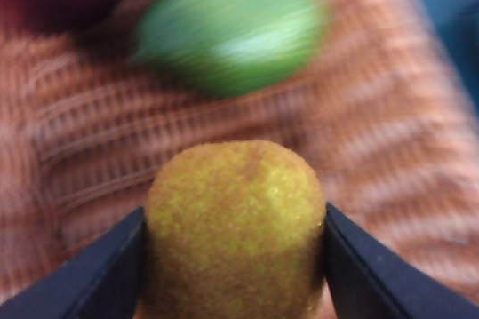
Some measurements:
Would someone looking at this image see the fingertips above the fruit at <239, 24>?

No.

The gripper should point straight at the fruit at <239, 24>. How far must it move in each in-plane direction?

1 millimeter right, 51 millimeters up.

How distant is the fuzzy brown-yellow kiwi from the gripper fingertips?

27 millimeters.

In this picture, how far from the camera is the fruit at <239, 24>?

158 millimeters.

